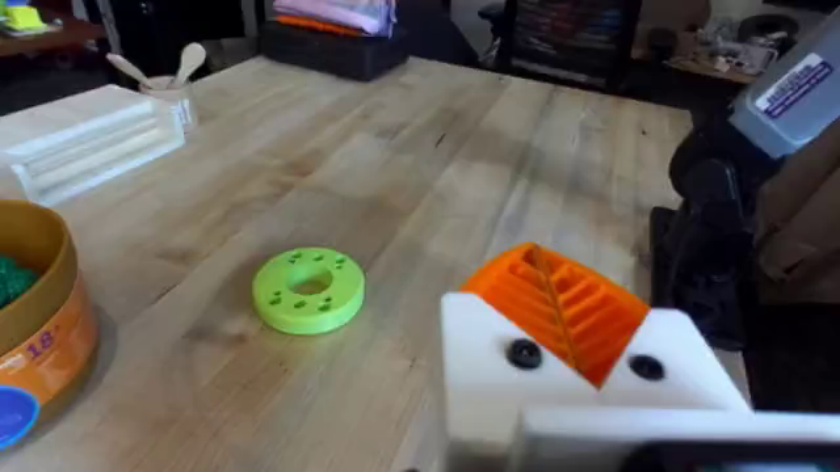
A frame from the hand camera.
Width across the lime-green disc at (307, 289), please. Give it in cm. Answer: 8.8
